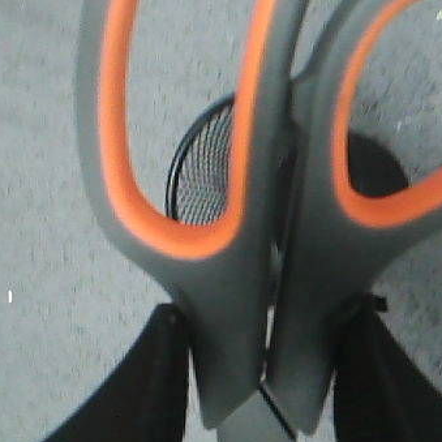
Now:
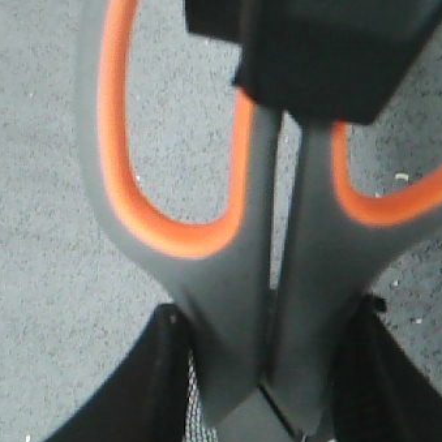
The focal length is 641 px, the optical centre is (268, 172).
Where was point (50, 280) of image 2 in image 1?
[41, 133]
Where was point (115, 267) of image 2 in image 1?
hidden
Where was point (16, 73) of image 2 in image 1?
out of view
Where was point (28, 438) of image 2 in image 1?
[12, 296]
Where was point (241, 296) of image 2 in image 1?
moved
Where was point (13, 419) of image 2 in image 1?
out of view
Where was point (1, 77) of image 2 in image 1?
out of view
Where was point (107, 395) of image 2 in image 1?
on the gripper
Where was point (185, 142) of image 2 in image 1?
out of view
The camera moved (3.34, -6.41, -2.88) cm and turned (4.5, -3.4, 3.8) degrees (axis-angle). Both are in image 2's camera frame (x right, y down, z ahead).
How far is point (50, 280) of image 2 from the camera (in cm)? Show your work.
Same point in image 1: (41, 133)
Lens distortion: small
With the camera's turn undone = (41, 133) rotated by (-4.5, 3.4, -3.8) degrees = (83, 197)
Disparity in y = 197 - 280 = -83 px
Pixels from centre = 197 - 172 = 25 px
Depth = (focal length · move down - pixels from centre · move ahead) / disparity = (641 · (-6.41) - 25 · (-2.88)) / (-83) = (-4108.81 - (-72)) / (-83) = -4036.81 / (-83) = 48.6 cm
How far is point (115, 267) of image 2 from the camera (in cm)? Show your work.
Same point in image 1: hidden, so can't triangulate
Estimated depth ≈ 45.7 cm
